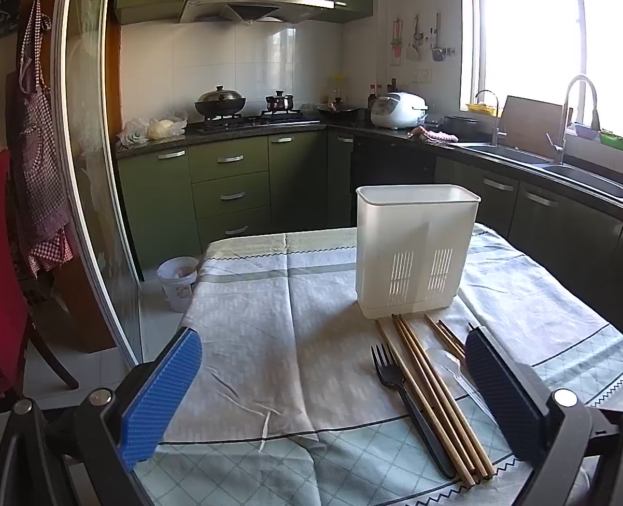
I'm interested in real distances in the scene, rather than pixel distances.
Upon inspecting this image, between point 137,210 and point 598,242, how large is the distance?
2.016m

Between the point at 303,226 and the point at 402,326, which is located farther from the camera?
the point at 303,226

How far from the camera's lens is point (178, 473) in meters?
0.206

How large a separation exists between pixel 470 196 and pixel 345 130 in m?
1.489

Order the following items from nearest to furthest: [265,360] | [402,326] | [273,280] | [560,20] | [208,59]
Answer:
1. [265,360]
2. [402,326]
3. [273,280]
4. [560,20]
5. [208,59]

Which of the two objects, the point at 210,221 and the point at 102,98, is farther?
the point at 210,221

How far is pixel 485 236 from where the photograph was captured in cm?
59.5

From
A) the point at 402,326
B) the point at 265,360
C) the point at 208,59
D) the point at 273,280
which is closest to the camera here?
the point at 265,360

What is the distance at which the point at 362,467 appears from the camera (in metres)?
0.217

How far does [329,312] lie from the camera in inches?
16.09

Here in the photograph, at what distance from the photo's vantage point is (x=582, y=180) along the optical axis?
0.922m

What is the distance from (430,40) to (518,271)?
1791 mm

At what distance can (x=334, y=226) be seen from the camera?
211.7 centimetres

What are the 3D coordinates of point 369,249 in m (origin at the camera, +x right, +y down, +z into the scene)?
(0.064, -0.004, 0.346)

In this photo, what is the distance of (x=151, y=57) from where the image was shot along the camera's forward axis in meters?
1.620

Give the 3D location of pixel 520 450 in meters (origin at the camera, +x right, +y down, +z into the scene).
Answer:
(0.054, 0.053, 0.059)

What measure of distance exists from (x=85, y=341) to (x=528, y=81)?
256.3cm

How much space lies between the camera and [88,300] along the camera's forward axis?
110.1 cm

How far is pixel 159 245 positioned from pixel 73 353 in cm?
79.9

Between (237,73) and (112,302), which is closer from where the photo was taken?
(112,302)

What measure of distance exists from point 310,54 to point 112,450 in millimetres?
2604

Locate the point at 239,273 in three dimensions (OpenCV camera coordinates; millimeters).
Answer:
(-114, 32, 499)

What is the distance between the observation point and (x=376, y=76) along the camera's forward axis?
198.6cm
